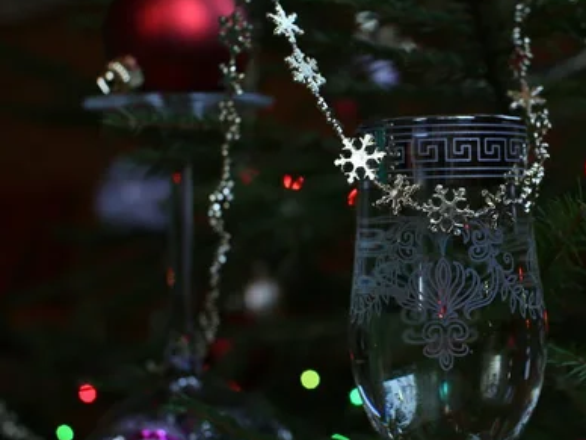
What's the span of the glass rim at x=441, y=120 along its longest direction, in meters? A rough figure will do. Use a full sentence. The maximum extent of the glass rim at x=441, y=120 is roughly 0.06m.
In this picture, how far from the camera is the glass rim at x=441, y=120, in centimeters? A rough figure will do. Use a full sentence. The distance between the lens and the glass rim at x=441, y=120 is 52cm.
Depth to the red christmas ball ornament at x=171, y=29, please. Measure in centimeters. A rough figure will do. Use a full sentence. The range from the camera to the red christmas ball ornament at x=171, y=29 is 63cm.
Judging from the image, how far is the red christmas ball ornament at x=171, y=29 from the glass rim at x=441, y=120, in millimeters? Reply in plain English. Straight-line distance, the red christmas ball ornament at x=171, y=29 to the glass rim at x=441, y=120: 165mm.
